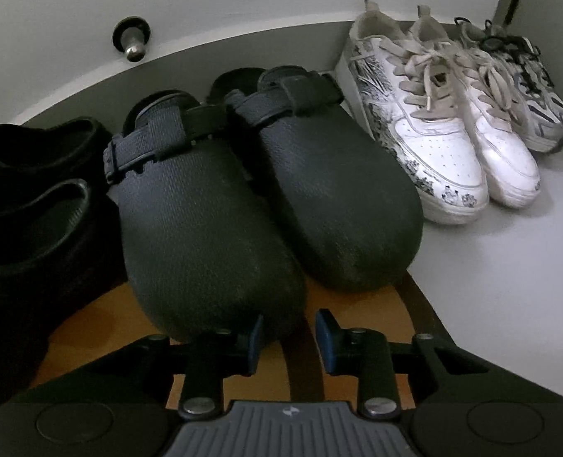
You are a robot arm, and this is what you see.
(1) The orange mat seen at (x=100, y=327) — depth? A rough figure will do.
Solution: Around 21 centimeters.
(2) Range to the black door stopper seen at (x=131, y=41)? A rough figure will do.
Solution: Around 23 centimeters.
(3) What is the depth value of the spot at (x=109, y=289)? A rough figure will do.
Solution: Around 23 centimeters.
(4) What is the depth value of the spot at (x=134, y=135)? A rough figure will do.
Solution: Around 19 centimeters.
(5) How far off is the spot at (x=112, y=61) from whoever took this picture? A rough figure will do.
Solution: Around 28 centimeters.
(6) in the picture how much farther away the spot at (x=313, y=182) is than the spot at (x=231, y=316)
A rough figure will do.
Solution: Around 4 centimeters.
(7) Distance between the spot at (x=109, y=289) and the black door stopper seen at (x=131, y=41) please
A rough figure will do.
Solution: Around 23 centimeters.
